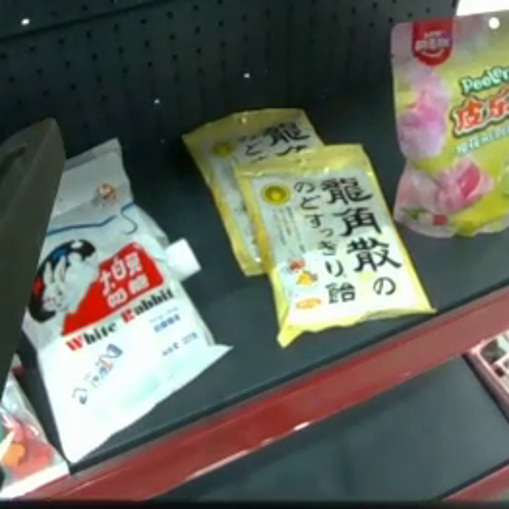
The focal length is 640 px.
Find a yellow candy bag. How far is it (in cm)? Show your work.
Pixel: (345, 279)
Edge pixels: (263, 257), (391, 224)
Size in pixels = √((391 − 263)² + (257 − 224)²) = 132 px
Actual size ≈ 12.0 cm
Depth = focal length × actual size / size in pixels = 640 × 12.0 / 132 = 58.2 cm
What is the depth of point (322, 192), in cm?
59.7
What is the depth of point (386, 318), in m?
0.532
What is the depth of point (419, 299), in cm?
53.8
